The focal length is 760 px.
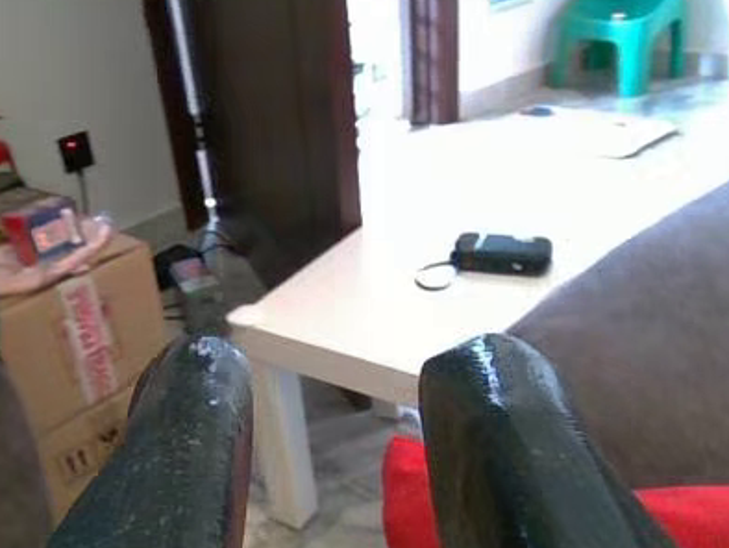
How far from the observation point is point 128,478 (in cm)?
6.4

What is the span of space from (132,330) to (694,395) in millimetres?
772

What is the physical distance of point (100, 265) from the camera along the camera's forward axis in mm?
932

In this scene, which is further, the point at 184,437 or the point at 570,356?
the point at 570,356

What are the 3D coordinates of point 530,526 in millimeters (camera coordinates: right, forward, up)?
(14, 63, -21)

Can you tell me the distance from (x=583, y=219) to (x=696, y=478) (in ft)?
2.79

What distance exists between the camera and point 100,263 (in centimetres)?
93.4

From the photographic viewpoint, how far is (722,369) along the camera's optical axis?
1.301 feet

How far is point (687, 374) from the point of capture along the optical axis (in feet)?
1.30

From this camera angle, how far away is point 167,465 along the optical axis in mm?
65

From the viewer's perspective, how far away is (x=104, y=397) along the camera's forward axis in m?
0.97

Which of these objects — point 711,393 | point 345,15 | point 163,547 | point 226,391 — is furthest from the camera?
point 345,15

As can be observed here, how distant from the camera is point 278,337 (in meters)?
0.90

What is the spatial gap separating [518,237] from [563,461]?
96.9 centimetres

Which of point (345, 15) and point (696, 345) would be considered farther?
point (345, 15)

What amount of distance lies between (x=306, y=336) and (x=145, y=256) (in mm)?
267

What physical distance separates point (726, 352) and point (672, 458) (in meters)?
0.07

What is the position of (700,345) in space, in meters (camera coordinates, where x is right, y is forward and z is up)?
(0.175, 0.411, -0.038)

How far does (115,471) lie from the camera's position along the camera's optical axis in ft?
0.22

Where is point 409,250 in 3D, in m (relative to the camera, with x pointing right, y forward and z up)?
(0.060, 1.065, 0.031)

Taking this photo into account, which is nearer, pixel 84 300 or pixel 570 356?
pixel 570 356

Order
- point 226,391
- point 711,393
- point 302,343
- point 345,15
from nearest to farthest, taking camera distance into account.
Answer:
1. point 226,391
2. point 711,393
3. point 302,343
4. point 345,15

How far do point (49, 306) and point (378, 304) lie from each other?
1.339 feet
